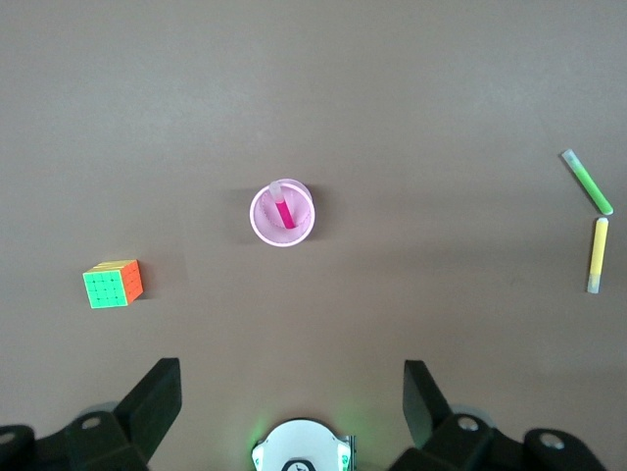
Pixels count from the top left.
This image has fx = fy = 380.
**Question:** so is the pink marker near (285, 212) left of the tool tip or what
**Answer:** yes

